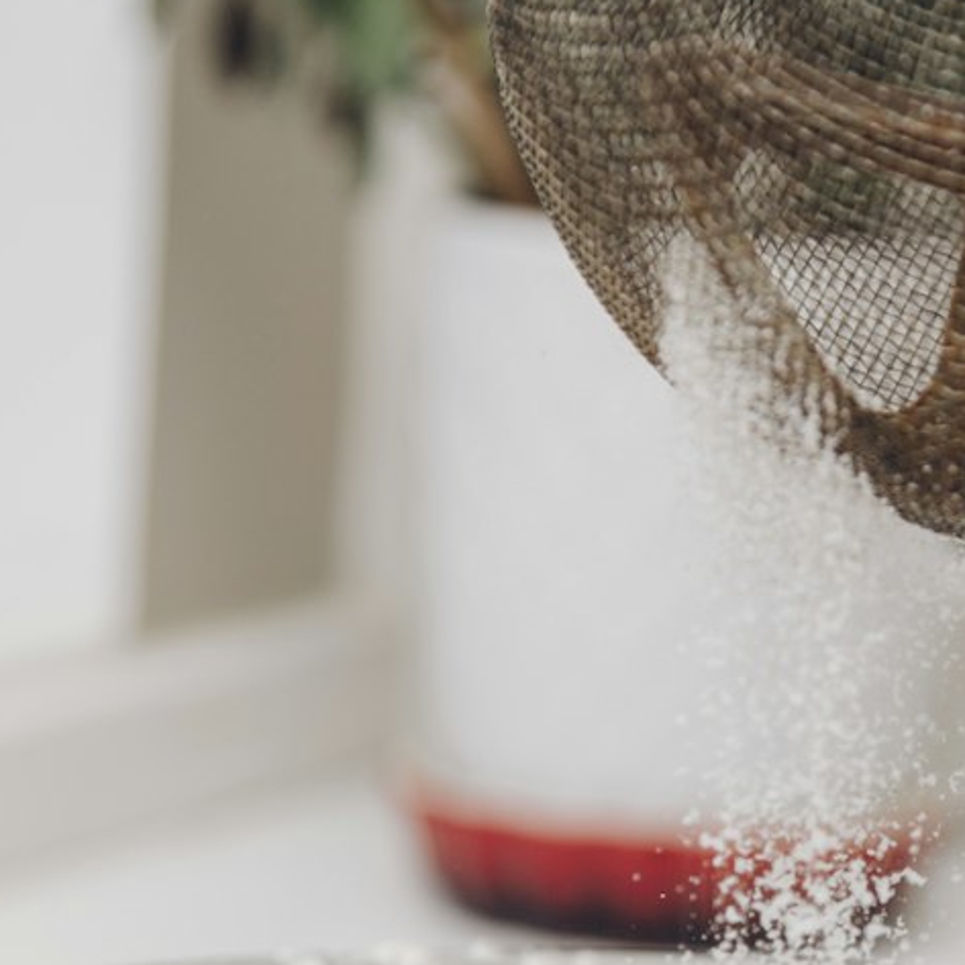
1. Does the white ceramic plant pot at x=639, y=619 measure wider than 30 cm across? (Y/N)
N
2. What's the span of the white ceramic plant pot at x=639, y=619 along its longest direction?
16.3 cm
